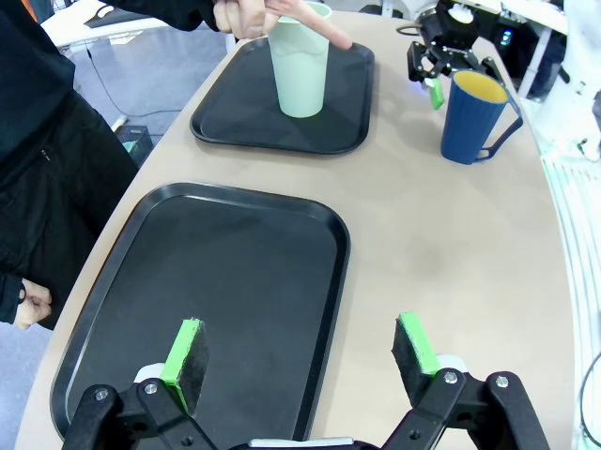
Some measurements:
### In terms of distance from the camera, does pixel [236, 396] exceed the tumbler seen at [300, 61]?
no

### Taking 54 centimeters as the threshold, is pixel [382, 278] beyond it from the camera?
no

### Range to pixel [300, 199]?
Roughly 39.0 centimeters from the viewpoint.

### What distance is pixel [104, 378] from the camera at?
Roughly 28.7 centimeters from the viewpoint.

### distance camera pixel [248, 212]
About 39.8 centimeters from the camera.

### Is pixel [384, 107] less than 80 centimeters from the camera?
yes

